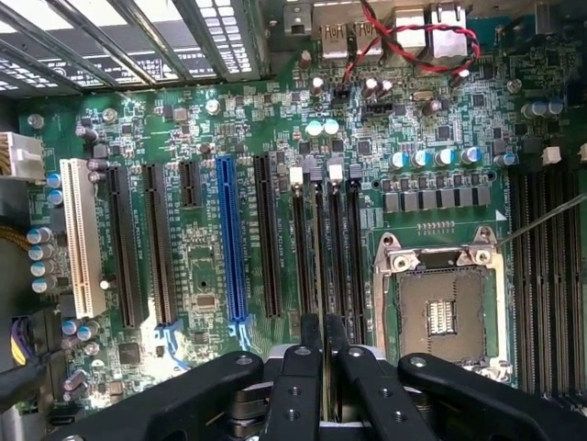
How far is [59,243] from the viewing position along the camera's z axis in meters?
0.207

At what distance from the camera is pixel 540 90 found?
20.5 centimetres

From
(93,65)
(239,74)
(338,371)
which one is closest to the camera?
(338,371)

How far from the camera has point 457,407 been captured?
90mm

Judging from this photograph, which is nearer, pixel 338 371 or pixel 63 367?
pixel 338 371

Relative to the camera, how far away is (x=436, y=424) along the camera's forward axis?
9.6cm

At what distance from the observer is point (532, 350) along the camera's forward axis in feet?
0.700

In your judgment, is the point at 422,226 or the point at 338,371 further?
the point at 422,226

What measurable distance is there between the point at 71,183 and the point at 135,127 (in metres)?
0.046

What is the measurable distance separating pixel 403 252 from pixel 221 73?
0.457 ft

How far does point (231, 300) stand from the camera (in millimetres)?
202

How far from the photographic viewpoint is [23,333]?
0.587 feet

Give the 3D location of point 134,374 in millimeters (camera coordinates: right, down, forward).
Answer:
(-94, 89, 212)

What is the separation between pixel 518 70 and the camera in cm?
20.5

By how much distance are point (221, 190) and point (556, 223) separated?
0.632 feet

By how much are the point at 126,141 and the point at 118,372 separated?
0.136 metres

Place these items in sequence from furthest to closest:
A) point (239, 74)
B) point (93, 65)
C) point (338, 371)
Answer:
point (239, 74)
point (93, 65)
point (338, 371)

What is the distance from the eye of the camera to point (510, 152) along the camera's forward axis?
0.207 metres

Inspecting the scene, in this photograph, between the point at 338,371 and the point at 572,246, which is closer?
the point at 338,371

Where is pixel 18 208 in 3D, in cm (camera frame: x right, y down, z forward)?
(-15.5, -0.9, 20.2)

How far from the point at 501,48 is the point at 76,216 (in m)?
0.255

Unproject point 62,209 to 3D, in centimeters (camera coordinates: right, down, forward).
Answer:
(-13.0, -0.9, 20.2)

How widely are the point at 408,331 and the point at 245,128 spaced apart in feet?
0.493
